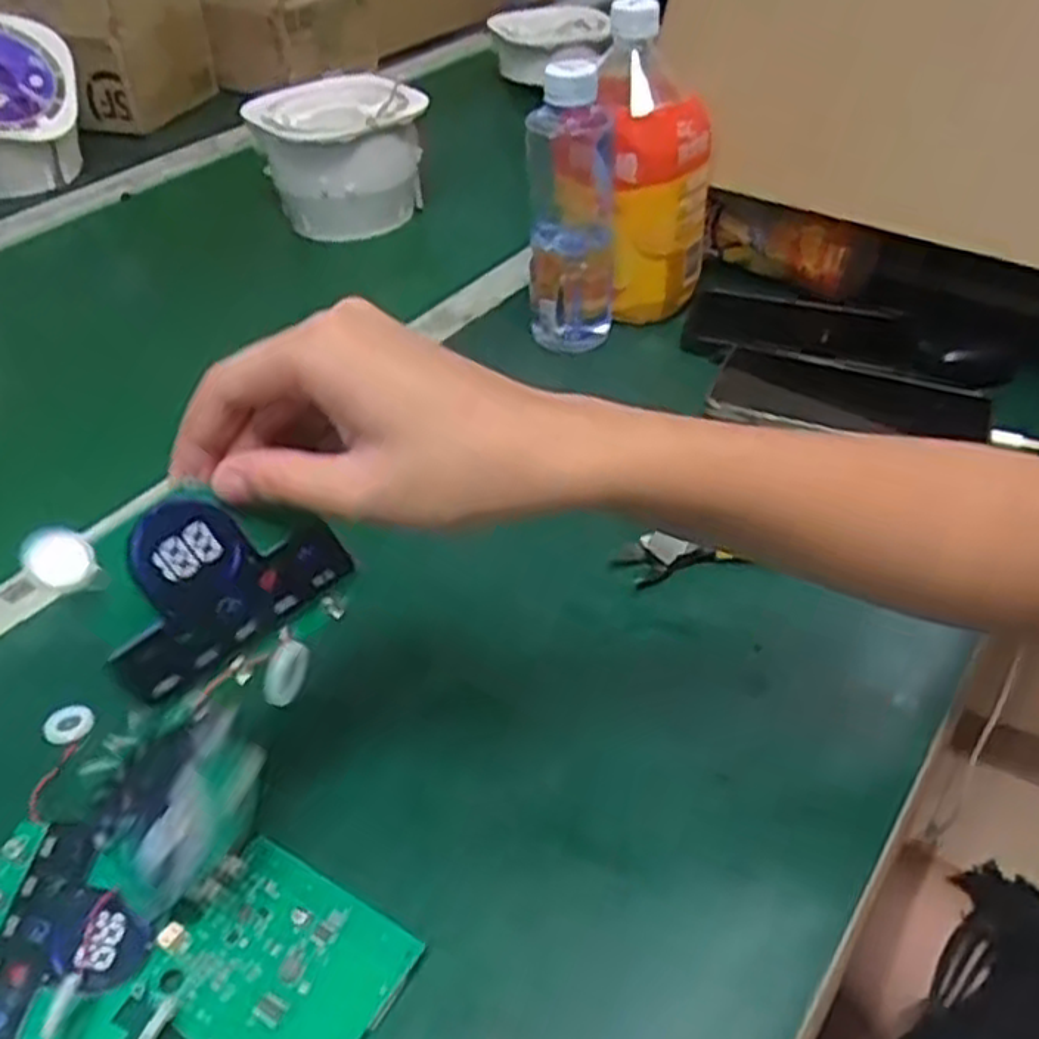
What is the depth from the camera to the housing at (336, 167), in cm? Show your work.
Edges: (241, 107), (428, 107)
Actual size across the view ≈ 15.7 cm
Apparent size = 428 − 241 = 187 px
Focal length ≈ 960 px
Depth = focal length × actual size / apparent size = 960 × 15.7 / 187 = 80.6 cm
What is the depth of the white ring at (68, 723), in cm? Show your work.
Edges: (42, 725), (94, 725)
Actual size across the view ≈ 2.3 cm
Apparent size = 94 − 42 = 52 px
Depth = focal length × actual size / apparent size = 960 × 2.3 / 52 = 42.5 cm
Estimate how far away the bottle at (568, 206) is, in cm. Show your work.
Edges: (570, 56), (568, 353)
Actual size across the view ≈ 19.5 cm
Apparent size = √((570 − 568)² + (353 − 56)²) = 297 px
Depth = focal length × actual size / apparent size = 960 × 19.5 / 297 = 63.0 cm
